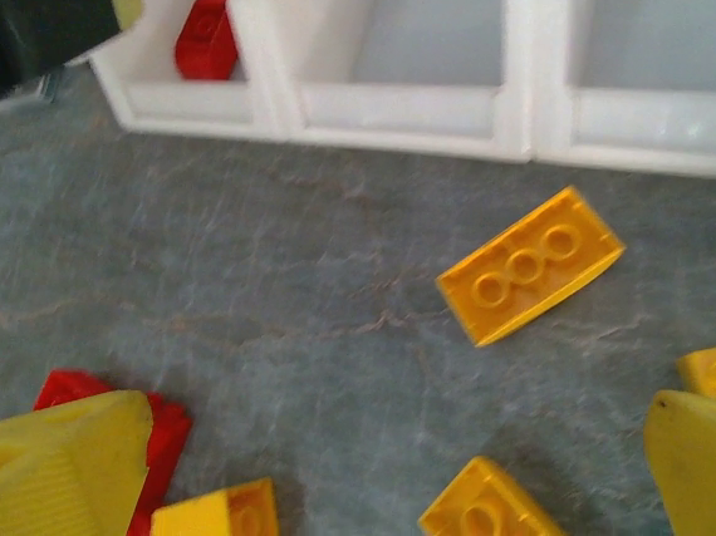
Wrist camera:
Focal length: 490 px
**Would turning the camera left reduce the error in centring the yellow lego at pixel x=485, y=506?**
no

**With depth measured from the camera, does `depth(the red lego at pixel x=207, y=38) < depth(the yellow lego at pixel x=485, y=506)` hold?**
no

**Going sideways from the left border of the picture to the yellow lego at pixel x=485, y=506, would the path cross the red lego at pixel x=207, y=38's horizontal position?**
yes

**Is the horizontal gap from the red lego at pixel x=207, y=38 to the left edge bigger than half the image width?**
no

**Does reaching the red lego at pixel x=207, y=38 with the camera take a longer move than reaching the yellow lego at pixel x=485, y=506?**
yes

